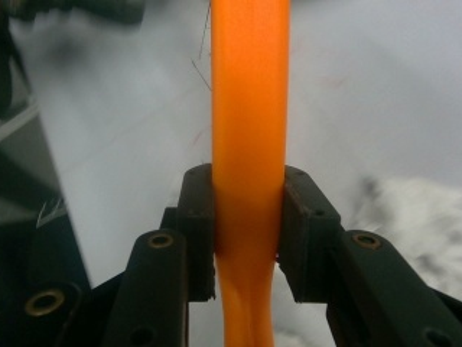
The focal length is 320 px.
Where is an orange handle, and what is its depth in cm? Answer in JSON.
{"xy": [249, 20], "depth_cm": 7.9}
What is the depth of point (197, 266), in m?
0.078
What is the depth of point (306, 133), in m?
0.210
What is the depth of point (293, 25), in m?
0.238
